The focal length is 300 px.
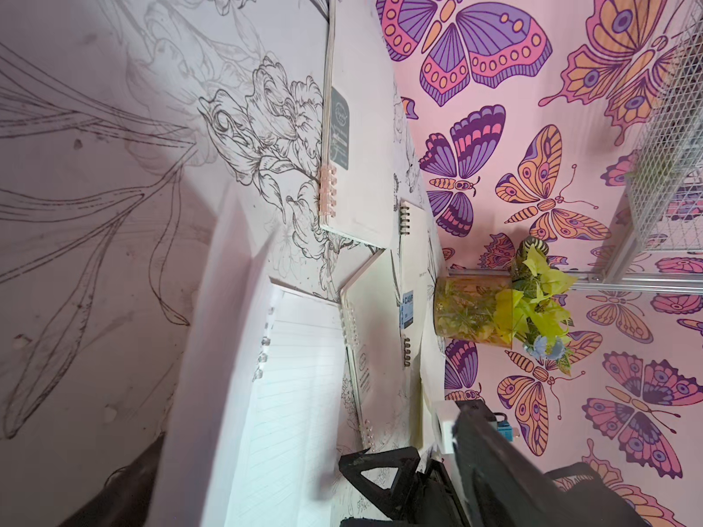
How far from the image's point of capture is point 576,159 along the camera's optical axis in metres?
0.56

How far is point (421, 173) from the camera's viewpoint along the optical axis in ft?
2.00

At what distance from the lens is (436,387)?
719 millimetres

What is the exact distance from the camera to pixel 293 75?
0.759 ft

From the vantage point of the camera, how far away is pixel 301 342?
24.2 centimetres

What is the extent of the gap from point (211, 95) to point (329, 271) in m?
0.16

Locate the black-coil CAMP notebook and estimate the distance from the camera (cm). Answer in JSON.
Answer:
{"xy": [413, 293], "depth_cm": 53.5}

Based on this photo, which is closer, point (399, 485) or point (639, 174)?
point (399, 485)

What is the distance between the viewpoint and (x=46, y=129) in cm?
10.0

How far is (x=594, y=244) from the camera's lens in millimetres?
745

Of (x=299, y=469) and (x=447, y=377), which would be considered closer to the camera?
(x=299, y=469)

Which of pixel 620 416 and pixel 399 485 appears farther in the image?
pixel 620 416

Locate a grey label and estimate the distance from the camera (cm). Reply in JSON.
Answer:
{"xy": [340, 132], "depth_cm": 28.6}

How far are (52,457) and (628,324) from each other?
3.428ft

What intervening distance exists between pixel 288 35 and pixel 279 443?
0.29 m

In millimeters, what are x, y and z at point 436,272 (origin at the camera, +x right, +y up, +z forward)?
(208, -21, 753)

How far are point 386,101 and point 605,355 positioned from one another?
79.7cm

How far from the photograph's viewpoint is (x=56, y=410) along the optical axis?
0.10 meters

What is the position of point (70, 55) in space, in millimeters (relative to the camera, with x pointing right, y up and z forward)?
(-109, 75, 106)
